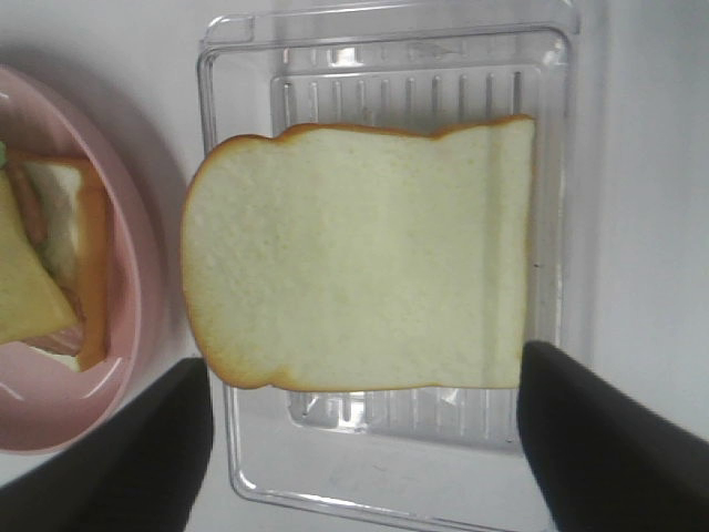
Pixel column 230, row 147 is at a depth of 20.0 centimeters.
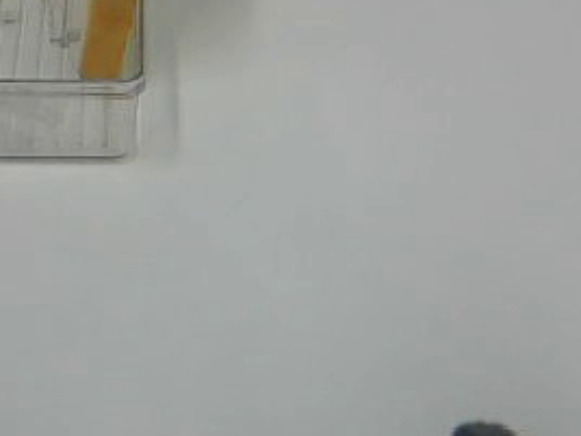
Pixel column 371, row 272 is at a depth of 44.2 centimeters.
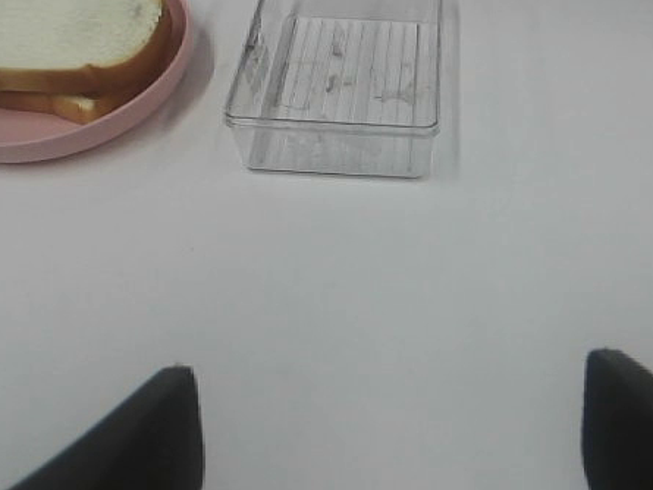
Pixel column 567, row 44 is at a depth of 54.8 centimeters.
